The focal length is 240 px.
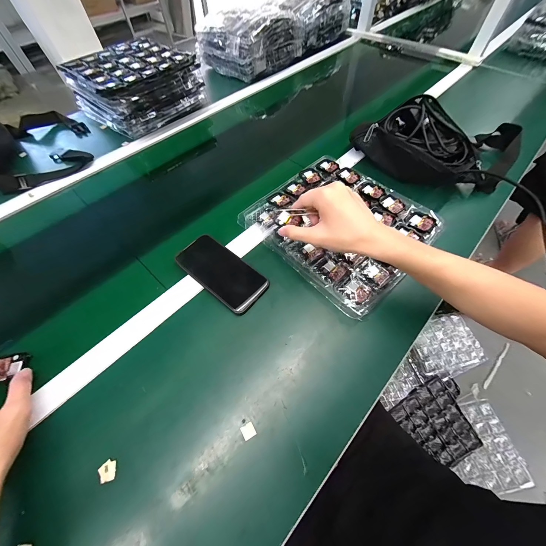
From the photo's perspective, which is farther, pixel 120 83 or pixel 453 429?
pixel 453 429

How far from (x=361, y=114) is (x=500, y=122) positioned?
57.5cm

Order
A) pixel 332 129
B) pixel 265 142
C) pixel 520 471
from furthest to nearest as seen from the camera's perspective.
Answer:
pixel 265 142, pixel 332 129, pixel 520 471

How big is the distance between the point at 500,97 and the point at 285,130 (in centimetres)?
84.8

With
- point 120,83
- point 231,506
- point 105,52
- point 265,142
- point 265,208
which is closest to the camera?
point 231,506

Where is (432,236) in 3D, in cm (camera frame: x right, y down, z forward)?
(28.1, -6.4, 43.1)

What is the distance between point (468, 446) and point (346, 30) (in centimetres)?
163.1

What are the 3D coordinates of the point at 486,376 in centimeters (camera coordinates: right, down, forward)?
(86.4, 41.9, 98.7)

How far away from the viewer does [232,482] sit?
282mm

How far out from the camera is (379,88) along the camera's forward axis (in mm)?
1117

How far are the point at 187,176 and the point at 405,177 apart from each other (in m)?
1.246

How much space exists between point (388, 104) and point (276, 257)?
1173 millimetres

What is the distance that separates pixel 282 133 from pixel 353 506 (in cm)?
142.4

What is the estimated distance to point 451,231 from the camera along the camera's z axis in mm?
506

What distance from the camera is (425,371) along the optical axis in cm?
95.6

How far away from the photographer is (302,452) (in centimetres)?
29.4

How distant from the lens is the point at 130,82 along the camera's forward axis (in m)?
0.585

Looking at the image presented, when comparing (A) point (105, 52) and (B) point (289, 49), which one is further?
(B) point (289, 49)

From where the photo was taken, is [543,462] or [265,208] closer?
[265,208]

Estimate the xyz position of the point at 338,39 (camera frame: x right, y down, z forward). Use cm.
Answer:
(26.7, -96.0, 100.2)

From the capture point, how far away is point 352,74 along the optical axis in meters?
1.133

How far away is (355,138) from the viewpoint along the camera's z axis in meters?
0.552

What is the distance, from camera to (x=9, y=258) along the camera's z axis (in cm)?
88.0
